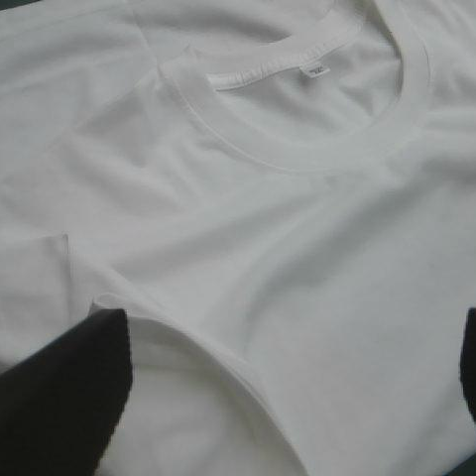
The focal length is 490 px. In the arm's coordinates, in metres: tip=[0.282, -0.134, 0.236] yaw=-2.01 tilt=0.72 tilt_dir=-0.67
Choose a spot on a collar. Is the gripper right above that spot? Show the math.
Collar: pixel (309, 149)
Where the gripper would land: (243, 367)
Gap right in the picture ≈ 0.043 m
Gap up in the picture ≈ 0.135 m
Picture right, in the arm's axes = (cos(yaw), sin(yaw)) = (cos(-2.01), sin(-2.01)) = (-0.425, -0.905)
Picture up, in the arm's axes = (-sin(yaw), cos(yaw)) = (0.905, -0.425)
Move = gap right × picture right + gap up × picture up = 0.043 × (-0.425, -0.905) + 0.135 × (0.905, -0.425) = (0.104, -0.096) m
Goal = tip + move = (0.282, -0.134) + (0.104, -0.096) = (0.386, -0.230) m
Distance to move = √(0.104² + (-0.096)²) = 0.142 m
Lined up (within 0.02 m)? 0.142 ≥ 0.02, so no
